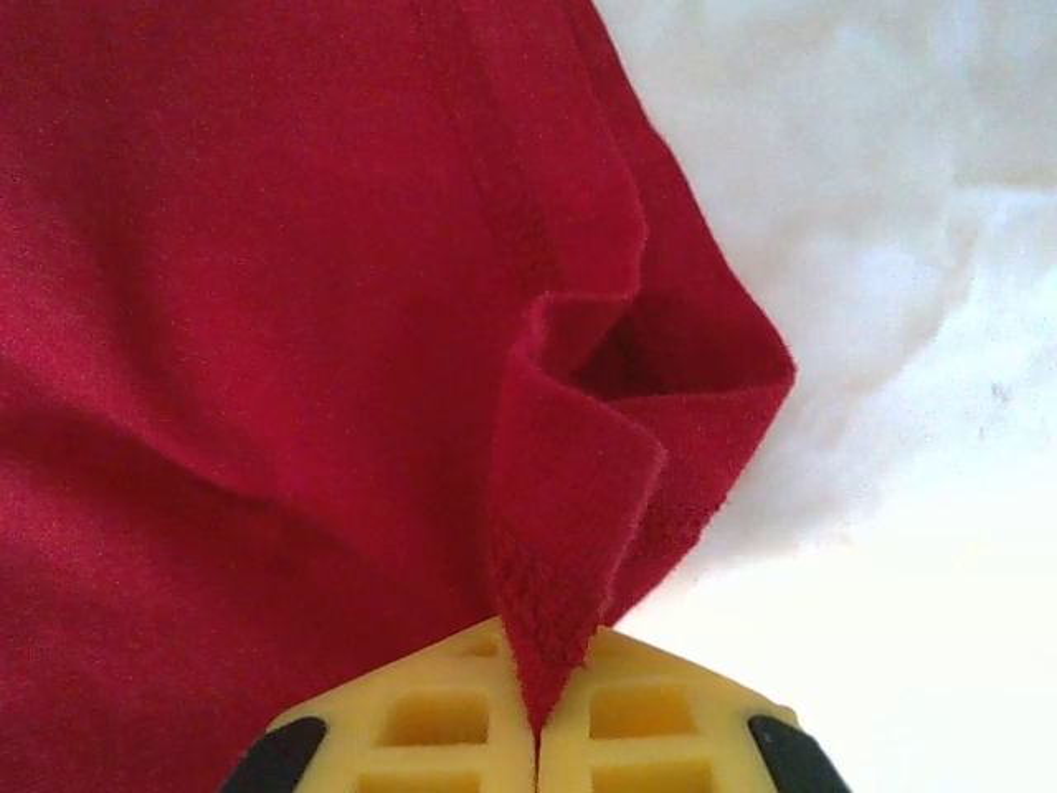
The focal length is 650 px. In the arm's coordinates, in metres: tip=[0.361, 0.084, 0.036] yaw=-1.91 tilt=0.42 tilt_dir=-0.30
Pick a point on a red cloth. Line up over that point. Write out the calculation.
Red cloth: pixel (380, 322)
Where the gripper would land: (534, 594)
Gap right in the image: about -0.027 m
Gap up in the image: about 0.050 m
Image right, in the arm's axes = (cos(yaw), sin(yaw)) = (cos(-1.91), sin(-1.91)) = (-0.333, -0.943)
Image up, in the arm's axes = (-sin(yaw), cos(yaw)) = (0.943, -0.333)
Move = gap right * image right + gap up * image up = -0.027 * (-0.333, -0.943) + 0.050 * (0.943, -0.333) = (0.056, 0.009) m
Goal = tip + move = (0.361, 0.084) + (0.056, 0.009) = (0.417, 0.093) m
Distance to move = sqrt(0.056^2 + 0.009^2) = 0.057 m
Already lined up (within 0.02 m)? 0.057 >= 0.02, so no
